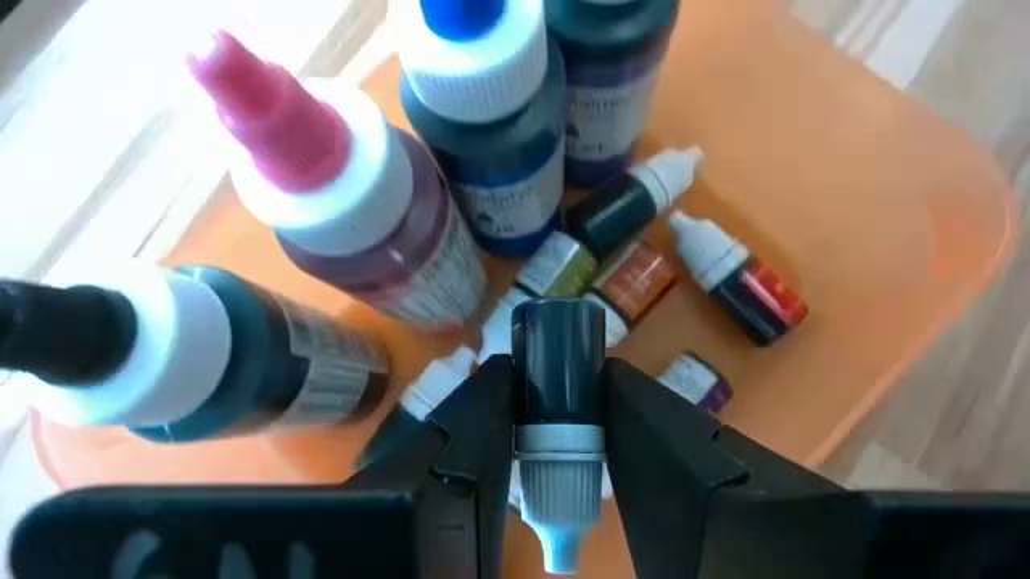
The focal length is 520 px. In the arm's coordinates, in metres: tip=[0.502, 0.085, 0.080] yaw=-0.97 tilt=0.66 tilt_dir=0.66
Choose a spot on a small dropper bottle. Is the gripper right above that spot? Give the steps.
Small dropper bottle: pixel (557, 386)
Spot straight below the gripper: (566, 385)
Offset right in the picture: about -0.003 m
Offset up in the picture: about -0.003 m
Picture right, in the arm's axes = (cos(yaw), sin(yaw)) = (cos(-0.97), sin(-0.97)) = (0.565, -0.825)
Picture up, in the arm's axes = (-sin(yaw), cos(yaw)) = (0.825, 0.565)
Move = offset right * picture right + offset up * picture up = -0.003 * (0.565, -0.825) + (-0.003) * (0.825, 0.565) = (-0.004, 0.001) m
New position = tip + move = (0.502, 0.085) + (-0.004, 0.001) = (0.498, 0.086) m
Length of the move = sqrt((-0.004)^2 + 0.001^2) = 0.004 m
Lined up (within 0.02 m)? 0.004 < 0.02, so yes
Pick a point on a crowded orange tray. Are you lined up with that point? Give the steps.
Crowded orange tray: pixel (902, 242)
Spot straight below the gripper: (566, 385)
Offset right in the picture: about 0.112 m
Offset up in the picture: about 0.053 m
Picture right, in the arm's axes = (cos(yaw), sin(yaw)) = (cos(-0.97), sin(-0.97)) = (0.565, -0.825)
Picture up, in the arm's axes = (-sin(yaw), cos(yaw)) = (0.825, 0.565)
Move = offset right * picture right + offset up * picture up = 0.112 * (0.565, -0.825) + 0.053 * (0.825, 0.565) = (0.107, -0.062) m
New position = tip + move = (0.502, 0.085) + (0.107, -0.062) = (0.609, 0.023) m
Length of the move = sqrt(0.107^2 + (-0.062)^2) = 0.124 m
Lined up (within 0.02 m)? 0.124 >= 0.02, so no
